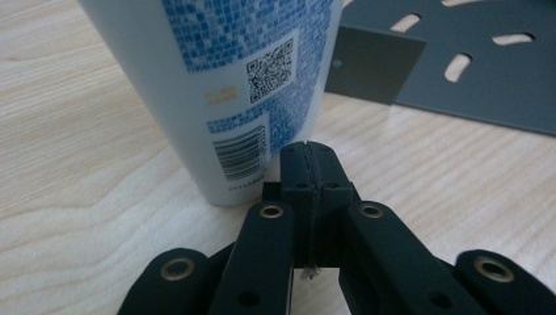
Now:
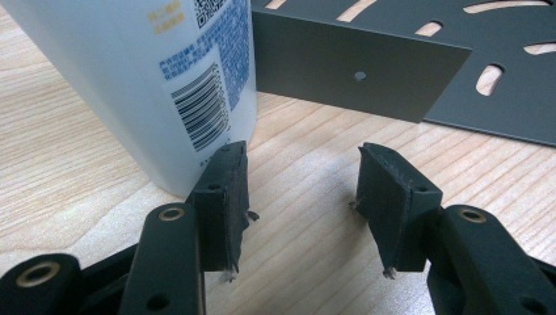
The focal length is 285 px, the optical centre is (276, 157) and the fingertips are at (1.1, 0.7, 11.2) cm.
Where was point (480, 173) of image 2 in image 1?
[440, 148]
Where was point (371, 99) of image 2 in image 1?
[349, 83]
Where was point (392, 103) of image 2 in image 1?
[367, 87]
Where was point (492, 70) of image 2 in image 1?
[461, 58]
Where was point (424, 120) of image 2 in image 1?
[395, 102]
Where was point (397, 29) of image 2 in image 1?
[379, 21]
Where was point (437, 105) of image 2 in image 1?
[406, 90]
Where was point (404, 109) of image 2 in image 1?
[377, 93]
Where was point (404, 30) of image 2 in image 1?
[380, 23]
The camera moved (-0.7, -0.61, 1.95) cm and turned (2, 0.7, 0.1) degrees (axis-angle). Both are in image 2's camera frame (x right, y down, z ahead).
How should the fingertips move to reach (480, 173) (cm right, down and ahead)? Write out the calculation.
Match in image 1: (440, 148)
Lens distortion: small
Corrected for the turn = (440, 148) rotated by (-2, -0.7, -0.1) degrees = (435, 158)
Shift in x = 435 - 480 = -45 px
Pixels from centre = 435 - 276 = 159 px
Depth = (focal length * move right - pixels from centre * move ahead) / shift = (285 * (-0.7) - 159 * 1.95) / (-45) = (-199.5 - 310.05) / (-45) = -509.55 / (-45) = 11.3 cm
Right of the camera = (x - centre x) * depth / focal length = (480 - 276) * 11.3 / 285 = 8.1 cm
Down from the camera = (y - centre y) * depth / focal length = (173 - 157) * 11.3 / 285 = 0.6 cm
Offset = (right, down, depth) - fingertips = (8.1, 0.6, 11.3) - (1.1, 0.7, 11.2) = (7.0, -0.1, 0.1) cm
Would closing now pinch that exact spot? no
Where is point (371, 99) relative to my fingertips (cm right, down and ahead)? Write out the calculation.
Match in image 1: (349, 83)
Lens distortion: small
Corrected for the turn = (349, 83) rotated by (-2, -0.7, -0.1) degrees = (345, 94)
Shift in x = 345 - 371 = -26 px
Pixels from centre = 345 - 276 = 69 px
Depth = (focal length * move right - pixels from centre * move ahead) / shift = (285 * (-0.7) - 69 * 1.95) / (-26) = (-199.5 - 134.55) / (-26) = -334.05 / (-26) = 12.8 cm
Right of the camera = (x - centre x) * depth / focal length = (371 - 276) * 12.8 / 285 = 4.3 cm
Down from the camera = (y - centre y) * depth / focal length = (99 - 157) * 12.8 / 285 = -2.6 cm
Offset = (right, down, depth) - fingertips = (4.3, -2.6, 12.8) - (1.1, 0.7, 11.2) = (3.2, -3.3, 1.6) cm
Would closing now pinch that exact spot? no
